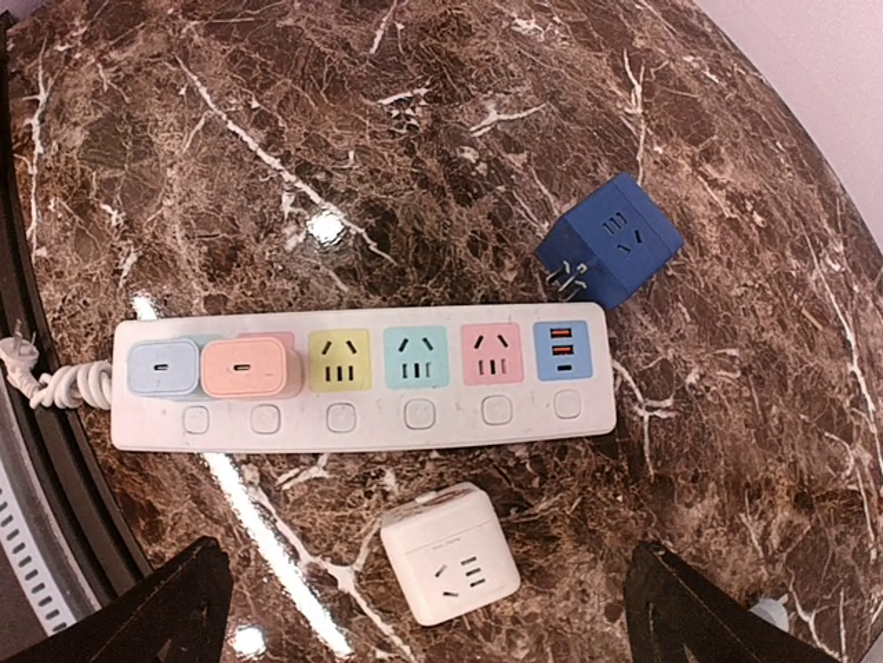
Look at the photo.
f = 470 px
tool tip to the white adapter cube near 443,539, distance please
In mm, please.
Answer:
127 millimeters
How big is the gap between the gripper tips and the power strip near 443,376? In mm, please.
Answer:
165 millimeters
